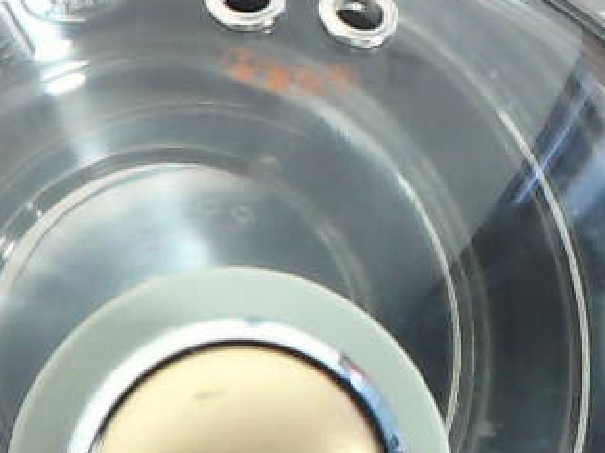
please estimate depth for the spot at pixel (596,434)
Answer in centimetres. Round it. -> 23 centimetres, roughly.
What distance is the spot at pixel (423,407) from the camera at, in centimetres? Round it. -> 15 centimetres, roughly.
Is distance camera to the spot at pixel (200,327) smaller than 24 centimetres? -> yes
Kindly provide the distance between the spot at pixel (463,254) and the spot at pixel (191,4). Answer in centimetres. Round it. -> That's roughly 12 centimetres.
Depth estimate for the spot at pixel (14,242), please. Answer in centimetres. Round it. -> 28 centimetres or so.
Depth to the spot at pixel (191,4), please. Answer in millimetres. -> Maybe 194 millimetres.
